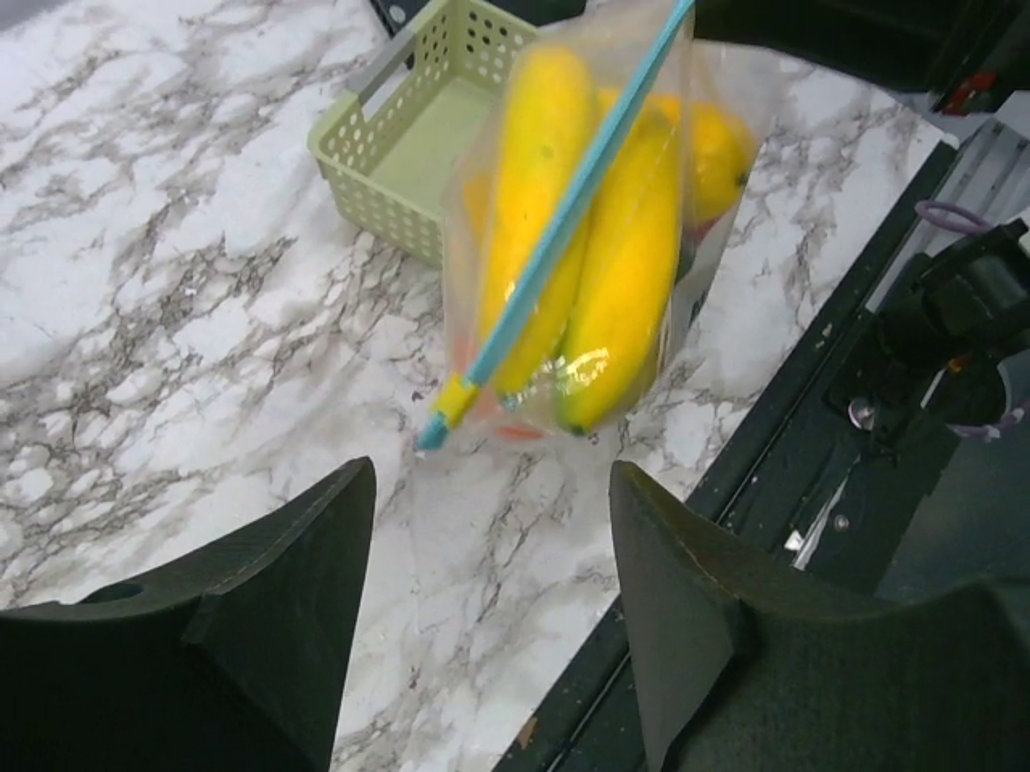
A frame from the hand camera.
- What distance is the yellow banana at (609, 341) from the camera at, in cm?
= 21
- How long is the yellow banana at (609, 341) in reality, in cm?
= 11
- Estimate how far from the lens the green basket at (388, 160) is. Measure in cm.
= 56
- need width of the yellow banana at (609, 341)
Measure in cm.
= 3
